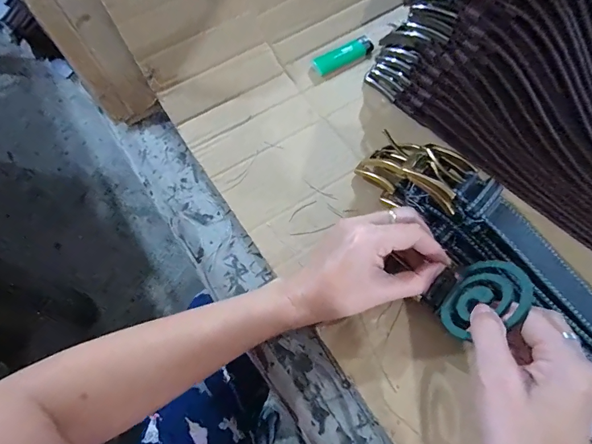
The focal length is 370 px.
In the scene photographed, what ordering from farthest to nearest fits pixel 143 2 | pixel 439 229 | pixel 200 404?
1. pixel 200 404
2. pixel 143 2
3. pixel 439 229

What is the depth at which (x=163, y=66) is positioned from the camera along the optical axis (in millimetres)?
422

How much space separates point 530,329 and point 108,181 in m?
1.433

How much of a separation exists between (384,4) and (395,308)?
39.6 cm

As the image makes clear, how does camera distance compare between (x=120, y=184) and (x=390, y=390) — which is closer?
(x=390, y=390)

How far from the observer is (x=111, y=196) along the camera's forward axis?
1.353 metres

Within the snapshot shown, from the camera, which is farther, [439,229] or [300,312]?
[439,229]

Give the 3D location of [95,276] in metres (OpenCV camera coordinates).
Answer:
(-0.666, 0.182, 1.237)

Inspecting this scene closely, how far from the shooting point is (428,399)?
302 mm

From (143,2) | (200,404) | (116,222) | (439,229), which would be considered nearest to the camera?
(439,229)

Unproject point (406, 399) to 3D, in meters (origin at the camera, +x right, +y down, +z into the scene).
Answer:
(0.089, 0.142, 0.298)

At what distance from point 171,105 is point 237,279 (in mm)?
221

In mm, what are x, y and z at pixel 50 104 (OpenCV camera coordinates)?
(-1015, -486, 1540)

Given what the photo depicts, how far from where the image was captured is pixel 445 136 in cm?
41.6

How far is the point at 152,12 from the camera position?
0.399m

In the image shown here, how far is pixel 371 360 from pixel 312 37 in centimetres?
38.7

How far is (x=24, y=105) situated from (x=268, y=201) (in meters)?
1.709

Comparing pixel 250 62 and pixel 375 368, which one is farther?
pixel 250 62

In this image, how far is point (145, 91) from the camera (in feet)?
1.388

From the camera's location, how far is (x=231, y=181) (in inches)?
15.60

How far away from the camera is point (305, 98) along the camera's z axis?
446mm

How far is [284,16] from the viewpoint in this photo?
45.9cm
